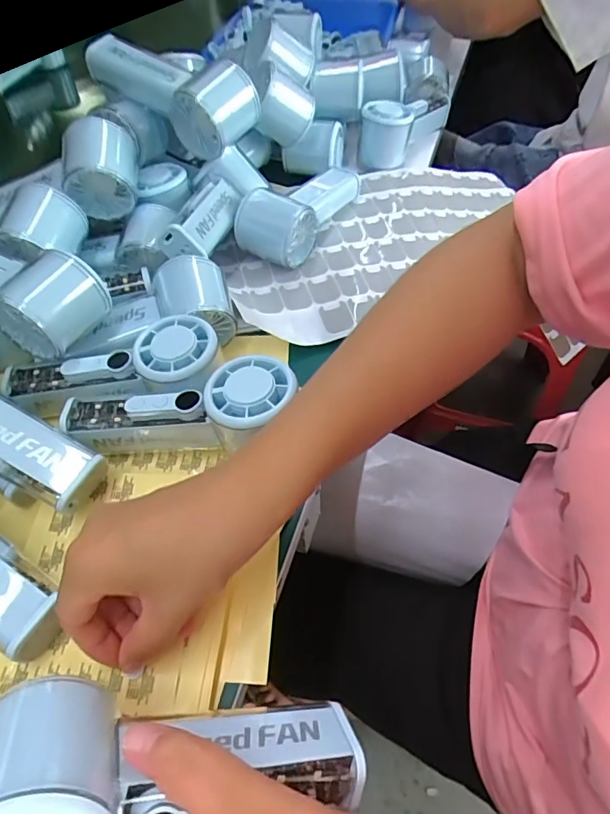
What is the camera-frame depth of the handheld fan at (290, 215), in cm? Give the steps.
Edges: (335, 168), (262, 259)
True size across the view ≈ 11.3 cm
Apparent size = √((335 − 262)² + (259 − 168)²) = 117 px
Focal length ≈ 490 px
Depth = focal length × true size ÷ apparent size = 490 × 11.3 ÷ 117 = 47.3 cm
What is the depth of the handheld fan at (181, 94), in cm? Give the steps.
Edges: (105, 35), (239, 140)
True size across the view ≈ 15.2 cm
Apparent size = √((239 − 105)² + (140 − 35)²) = 170 px
Depth = focal length × true size ÷ apparent size = 490 × 15.2 ÷ 170 = 43.8 cm
